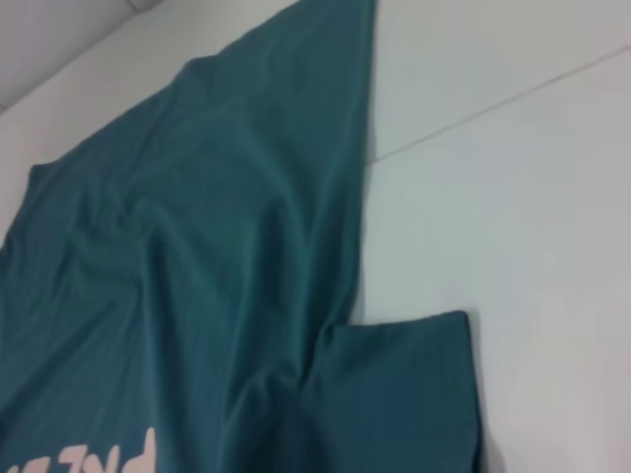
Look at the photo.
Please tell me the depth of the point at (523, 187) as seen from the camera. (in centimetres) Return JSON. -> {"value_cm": 32.5}
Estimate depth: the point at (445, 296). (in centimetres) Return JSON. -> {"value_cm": 31.4}
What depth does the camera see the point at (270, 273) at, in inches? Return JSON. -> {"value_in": 15.9}
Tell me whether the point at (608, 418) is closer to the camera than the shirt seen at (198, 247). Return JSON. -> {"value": true}
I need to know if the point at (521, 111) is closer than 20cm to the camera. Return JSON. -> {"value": false}
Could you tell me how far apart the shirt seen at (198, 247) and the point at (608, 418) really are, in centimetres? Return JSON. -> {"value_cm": 33.1}
